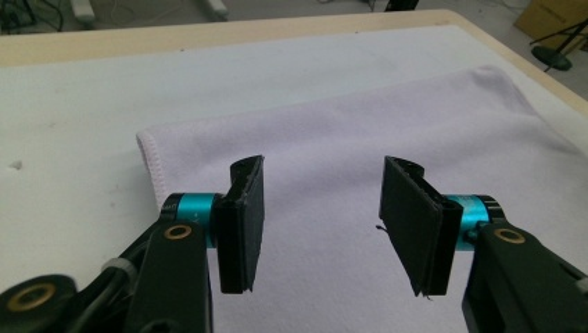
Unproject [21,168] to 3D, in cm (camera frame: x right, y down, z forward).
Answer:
(-15.2, 0.1, 16.6)

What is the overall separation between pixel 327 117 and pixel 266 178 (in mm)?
83

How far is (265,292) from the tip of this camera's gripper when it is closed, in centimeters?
7.3

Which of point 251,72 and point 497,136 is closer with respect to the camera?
point 251,72

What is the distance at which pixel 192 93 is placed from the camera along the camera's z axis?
23.2cm

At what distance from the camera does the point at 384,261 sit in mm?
178

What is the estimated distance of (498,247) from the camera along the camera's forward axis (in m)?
0.063

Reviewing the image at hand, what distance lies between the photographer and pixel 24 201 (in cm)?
15.5

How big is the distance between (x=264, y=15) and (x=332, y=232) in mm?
1710

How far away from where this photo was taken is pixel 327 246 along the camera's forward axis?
0.177 meters

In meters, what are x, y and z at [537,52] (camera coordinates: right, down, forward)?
(1.742, -0.821, 2.141)

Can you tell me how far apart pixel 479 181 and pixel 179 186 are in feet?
0.737

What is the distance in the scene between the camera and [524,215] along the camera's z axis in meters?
0.227

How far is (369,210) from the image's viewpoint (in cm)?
19.9

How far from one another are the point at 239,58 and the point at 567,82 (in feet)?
8.271

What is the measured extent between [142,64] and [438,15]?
0.475 metres

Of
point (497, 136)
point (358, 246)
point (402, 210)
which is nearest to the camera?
point (402, 210)

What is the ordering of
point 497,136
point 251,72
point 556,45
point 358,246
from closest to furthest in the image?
point 358,246 < point 251,72 < point 497,136 < point 556,45

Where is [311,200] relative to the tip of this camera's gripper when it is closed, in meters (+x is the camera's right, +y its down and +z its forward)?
(0.001, 0.014, 0.080)

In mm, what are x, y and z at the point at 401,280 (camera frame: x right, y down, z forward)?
(62, 66, 173)

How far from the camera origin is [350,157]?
225 millimetres

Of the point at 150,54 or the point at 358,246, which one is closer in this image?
the point at 358,246

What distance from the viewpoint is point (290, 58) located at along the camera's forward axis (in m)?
0.290

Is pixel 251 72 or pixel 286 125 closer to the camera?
pixel 286 125

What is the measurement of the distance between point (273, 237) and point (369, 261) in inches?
2.28

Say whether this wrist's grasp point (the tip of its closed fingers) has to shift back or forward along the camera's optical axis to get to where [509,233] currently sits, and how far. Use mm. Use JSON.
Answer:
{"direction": "back", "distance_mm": 45}

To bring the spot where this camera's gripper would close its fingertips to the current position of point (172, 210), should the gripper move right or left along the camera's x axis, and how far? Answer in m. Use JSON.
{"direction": "left", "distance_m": 0.041}
